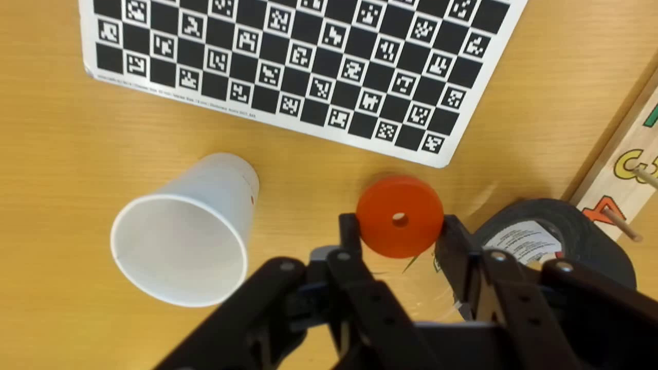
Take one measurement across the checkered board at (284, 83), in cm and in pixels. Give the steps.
Physical size ≈ 28.6 cm
Edge pixels: (114, 83), (486, 83)
Size in pixels = 486 - 114 = 372 px
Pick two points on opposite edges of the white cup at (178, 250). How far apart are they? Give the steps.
Physical size ≈ 9.7 cm
Edge pixels: (171, 303), (191, 168)
Size in pixels = √((191 - 171)² + (303 - 168)²) = 136 px
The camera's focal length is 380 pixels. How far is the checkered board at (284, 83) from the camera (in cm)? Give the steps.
Distance = focal length · physical size / size in pixels = 380 · 28.6 / 372 = 29.2 cm
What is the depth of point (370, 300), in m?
0.096
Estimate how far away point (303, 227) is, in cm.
36.0
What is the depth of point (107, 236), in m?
0.373
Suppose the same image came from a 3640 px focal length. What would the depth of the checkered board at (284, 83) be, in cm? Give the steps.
Distance = focal length · physical size / size in pixels = 3640 · 28.6 / 372 = 279.8 cm
